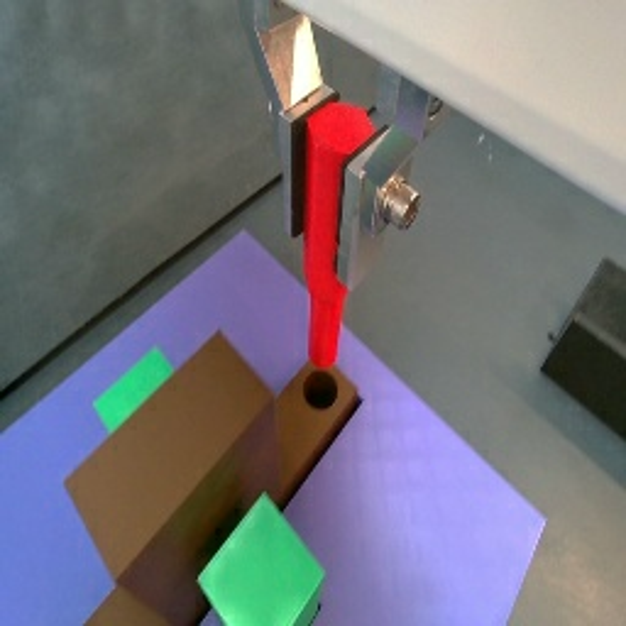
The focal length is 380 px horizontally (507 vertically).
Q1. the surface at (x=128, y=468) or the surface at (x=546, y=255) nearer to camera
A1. The surface at (x=128, y=468).

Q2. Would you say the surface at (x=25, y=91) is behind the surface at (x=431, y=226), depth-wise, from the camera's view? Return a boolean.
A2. False

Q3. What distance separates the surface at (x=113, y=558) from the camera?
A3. 10.3 cm.

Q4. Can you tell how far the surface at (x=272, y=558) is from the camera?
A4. 12.7 cm.

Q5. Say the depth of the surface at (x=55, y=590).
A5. 16.9 cm.

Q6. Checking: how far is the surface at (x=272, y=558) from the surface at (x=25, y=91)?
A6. 30.6 cm.

